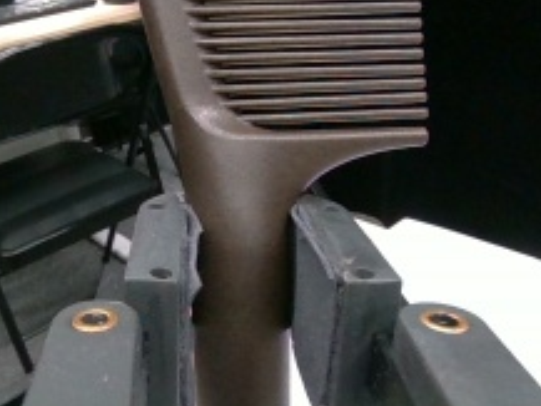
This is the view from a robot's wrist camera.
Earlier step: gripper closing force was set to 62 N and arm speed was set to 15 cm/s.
(1) So how far away from us is the dark brown comb @ <260, 190> in this picture? No need to be exact.
Solution: 0.10 m.
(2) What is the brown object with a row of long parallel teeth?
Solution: It is a comb.
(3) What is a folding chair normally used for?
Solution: Sitting on
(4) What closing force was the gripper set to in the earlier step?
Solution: The gripper's closing force was set to 62 N.
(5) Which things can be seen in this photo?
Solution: A brown comb, the gripper's dark grey jaws, a black chair and a white surface are in view.
(6) Which of the two, the spot at pixel <472, 46> or the spot at pixel <38, 262>, is further from the camera?
Solution: The spot at pixel <38, 262> sits farther back.
(7) Of the spot at pixel <23, 175> and the spot at pixel <255, 31>, which is a longer way from the camera?
Solution: The spot at pixel <23, 175> is farther.
(8) Does the spot at pixel <88, 8> lie farther from the camera than the spot at pixel <215, 379>?
Solution: yes
